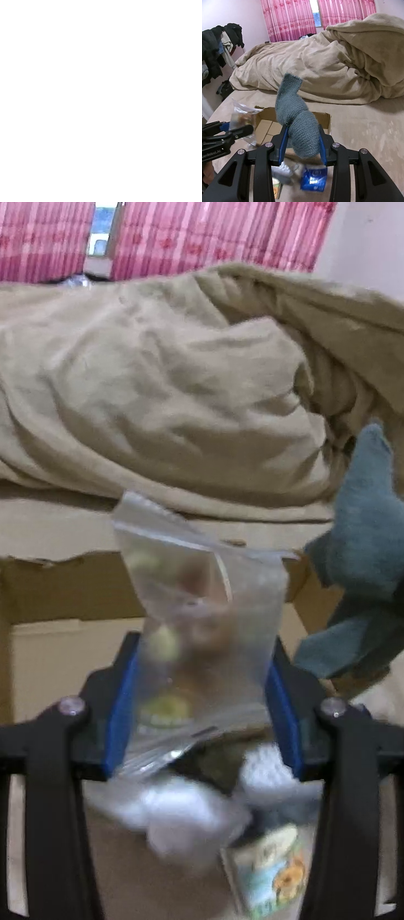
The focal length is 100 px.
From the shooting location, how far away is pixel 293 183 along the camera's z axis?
0.171 metres

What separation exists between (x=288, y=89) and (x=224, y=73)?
6.038ft

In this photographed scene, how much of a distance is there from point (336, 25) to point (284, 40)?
8.260 ft

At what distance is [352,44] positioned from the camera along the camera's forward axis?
28.2 centimetres

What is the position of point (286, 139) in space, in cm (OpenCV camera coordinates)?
(-1.8, 4.1, 9.7)

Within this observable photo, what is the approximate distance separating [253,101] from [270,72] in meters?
0.175

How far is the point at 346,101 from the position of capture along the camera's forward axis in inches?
13.66

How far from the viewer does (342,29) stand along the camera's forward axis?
0.848ft

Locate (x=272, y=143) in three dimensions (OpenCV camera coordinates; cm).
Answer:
(-2.7, 3.9, 7.8)

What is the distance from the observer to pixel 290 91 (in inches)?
5.31

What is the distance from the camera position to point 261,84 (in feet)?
1.532

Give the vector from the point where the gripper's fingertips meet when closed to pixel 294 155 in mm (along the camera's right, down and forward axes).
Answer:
(-16, 71, 41)

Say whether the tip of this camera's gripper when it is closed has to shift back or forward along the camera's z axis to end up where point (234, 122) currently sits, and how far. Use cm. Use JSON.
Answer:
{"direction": "forward", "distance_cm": 2.1}

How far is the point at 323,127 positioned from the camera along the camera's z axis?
0.898ft

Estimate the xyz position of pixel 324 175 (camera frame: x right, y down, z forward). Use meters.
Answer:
(0.049, 0.166, 0.163)

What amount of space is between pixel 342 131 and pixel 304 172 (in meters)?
0.163

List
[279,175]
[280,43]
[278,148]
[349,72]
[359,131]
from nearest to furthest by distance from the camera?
[278,148]
[279,175]
[359,131]
[349,72]
[280,43]

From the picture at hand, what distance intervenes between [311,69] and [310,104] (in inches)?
5.33

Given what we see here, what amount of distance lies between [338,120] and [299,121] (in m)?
0.238

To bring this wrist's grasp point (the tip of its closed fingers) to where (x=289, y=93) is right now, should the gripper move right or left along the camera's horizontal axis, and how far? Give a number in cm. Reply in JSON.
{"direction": "left", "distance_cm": 1.9}

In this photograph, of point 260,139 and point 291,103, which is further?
point 260,139

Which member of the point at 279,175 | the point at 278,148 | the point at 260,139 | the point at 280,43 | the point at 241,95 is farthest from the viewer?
the point at 280,43

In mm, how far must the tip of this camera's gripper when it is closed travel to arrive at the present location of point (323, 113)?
128

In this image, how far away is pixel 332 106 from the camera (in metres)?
0.356

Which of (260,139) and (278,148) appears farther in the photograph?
(260,139)

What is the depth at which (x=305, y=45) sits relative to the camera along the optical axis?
0.489m
